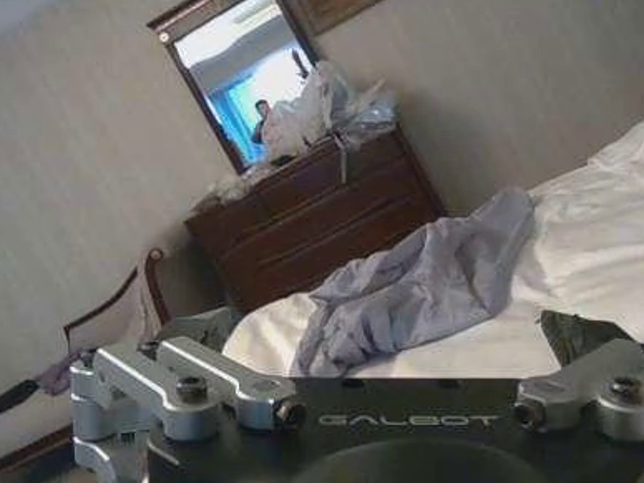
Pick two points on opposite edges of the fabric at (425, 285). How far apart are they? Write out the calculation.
Real span ≈ 47.1 cm
Edges: (301, 340), (524, 242)
Span in the image = √((524 - 301)² + (340 - 242)²) = 244 px
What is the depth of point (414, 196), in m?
3.13
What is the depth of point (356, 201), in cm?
315.9
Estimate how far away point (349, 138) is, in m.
3.09
